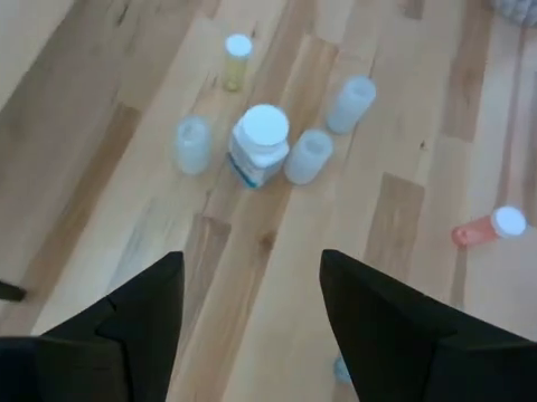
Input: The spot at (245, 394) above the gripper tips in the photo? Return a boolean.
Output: False
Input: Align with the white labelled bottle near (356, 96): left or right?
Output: Right
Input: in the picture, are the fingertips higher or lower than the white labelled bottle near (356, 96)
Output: Lower
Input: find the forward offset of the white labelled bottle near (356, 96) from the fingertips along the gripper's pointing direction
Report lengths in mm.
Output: 264 mm
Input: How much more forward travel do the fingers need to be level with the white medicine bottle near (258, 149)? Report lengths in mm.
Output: 206 mm
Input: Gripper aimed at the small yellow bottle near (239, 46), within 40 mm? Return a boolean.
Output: False
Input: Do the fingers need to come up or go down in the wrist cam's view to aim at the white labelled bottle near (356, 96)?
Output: Up
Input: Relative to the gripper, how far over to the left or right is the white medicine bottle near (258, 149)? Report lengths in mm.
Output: 22 mm to the right
